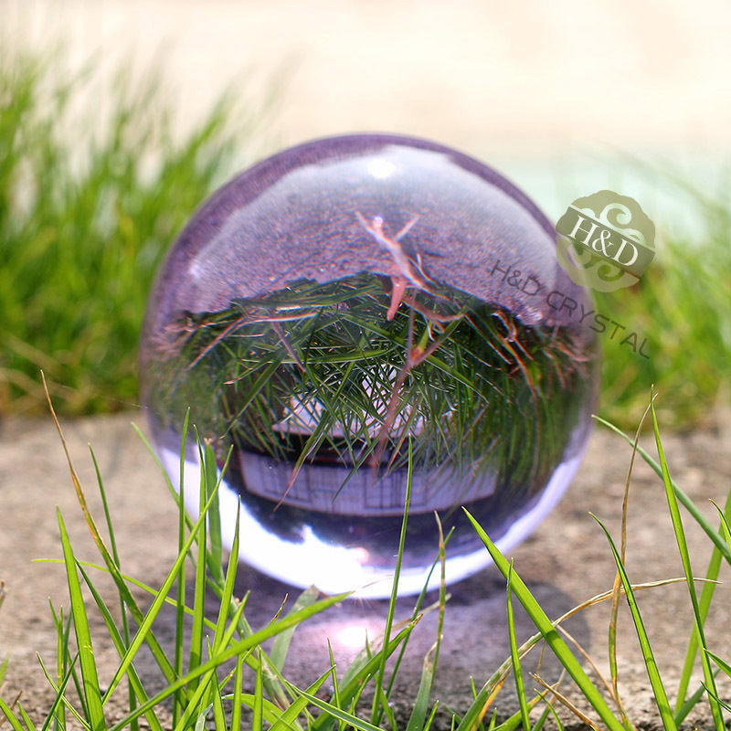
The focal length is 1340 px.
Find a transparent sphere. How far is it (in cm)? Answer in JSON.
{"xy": [371, 361], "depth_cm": 23.6}
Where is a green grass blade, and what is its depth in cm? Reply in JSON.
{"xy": [201, 560], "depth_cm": 20.6}
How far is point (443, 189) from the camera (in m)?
0.254
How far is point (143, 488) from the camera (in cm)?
34.4
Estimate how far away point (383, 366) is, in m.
0.236
